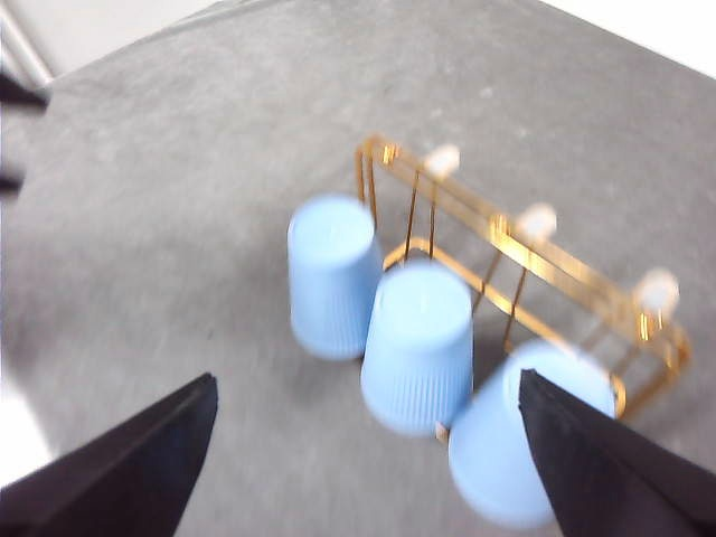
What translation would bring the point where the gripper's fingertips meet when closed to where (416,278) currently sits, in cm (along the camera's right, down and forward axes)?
(2.9, -2.3, 17.8)

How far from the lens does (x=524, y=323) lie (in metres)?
0.440

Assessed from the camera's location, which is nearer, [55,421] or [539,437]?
[539,437]

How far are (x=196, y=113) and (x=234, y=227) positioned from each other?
7.78 inches

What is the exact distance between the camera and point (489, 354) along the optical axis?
42.7 centimetres

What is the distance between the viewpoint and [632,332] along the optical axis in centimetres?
24.6

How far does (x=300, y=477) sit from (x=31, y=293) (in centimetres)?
32.7

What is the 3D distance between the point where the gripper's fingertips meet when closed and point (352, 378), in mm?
308

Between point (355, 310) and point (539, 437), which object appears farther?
point (355, 310)

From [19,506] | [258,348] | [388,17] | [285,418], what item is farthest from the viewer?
[388,17]

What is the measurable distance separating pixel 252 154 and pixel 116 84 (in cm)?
24.7

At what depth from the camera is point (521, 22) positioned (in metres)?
0.687

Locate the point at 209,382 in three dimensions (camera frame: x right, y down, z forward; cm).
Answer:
(-3.7, 2.7, 11.9)

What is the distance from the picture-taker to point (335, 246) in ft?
1.043

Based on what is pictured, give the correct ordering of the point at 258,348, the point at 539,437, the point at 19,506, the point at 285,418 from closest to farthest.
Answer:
the point at 19,506, the point at 539,437, the point at 285,418, the point at 258,348

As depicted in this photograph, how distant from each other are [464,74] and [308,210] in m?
0.397

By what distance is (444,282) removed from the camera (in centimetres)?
29.9

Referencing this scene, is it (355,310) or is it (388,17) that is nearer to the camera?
(355,310)

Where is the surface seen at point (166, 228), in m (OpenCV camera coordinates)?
(-0.210, -0.040, 0.529)

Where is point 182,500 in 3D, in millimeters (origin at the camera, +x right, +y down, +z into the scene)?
(-38, 48, 105)

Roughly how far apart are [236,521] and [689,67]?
0.688 meters

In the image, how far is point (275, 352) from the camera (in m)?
0.442

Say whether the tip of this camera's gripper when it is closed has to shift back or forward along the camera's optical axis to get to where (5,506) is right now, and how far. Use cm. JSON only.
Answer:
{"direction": "back", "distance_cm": 5.2}

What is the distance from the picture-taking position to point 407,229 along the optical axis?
0.506m

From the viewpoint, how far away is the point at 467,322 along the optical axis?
28.4 cm

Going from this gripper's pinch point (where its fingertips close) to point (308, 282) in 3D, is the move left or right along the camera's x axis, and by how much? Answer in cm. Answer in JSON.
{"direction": "left", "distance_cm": 3.9}

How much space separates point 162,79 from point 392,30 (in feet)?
1.036
